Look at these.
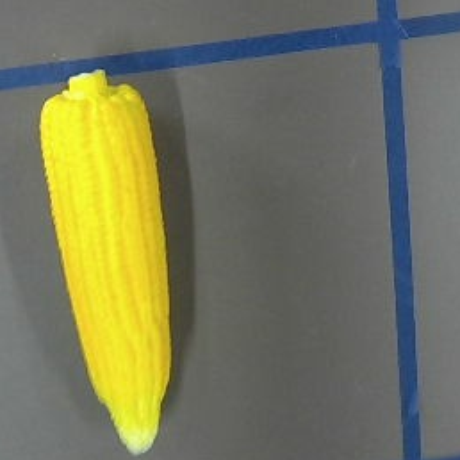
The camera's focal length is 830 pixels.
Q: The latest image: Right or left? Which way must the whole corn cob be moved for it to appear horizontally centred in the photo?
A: right
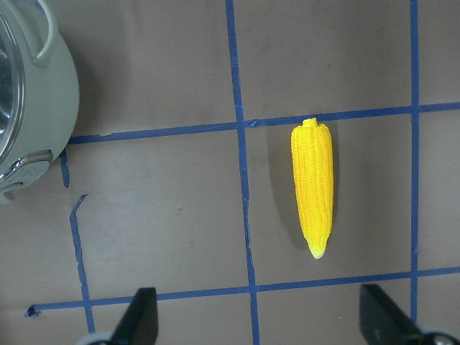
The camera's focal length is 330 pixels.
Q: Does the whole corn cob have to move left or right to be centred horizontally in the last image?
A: left
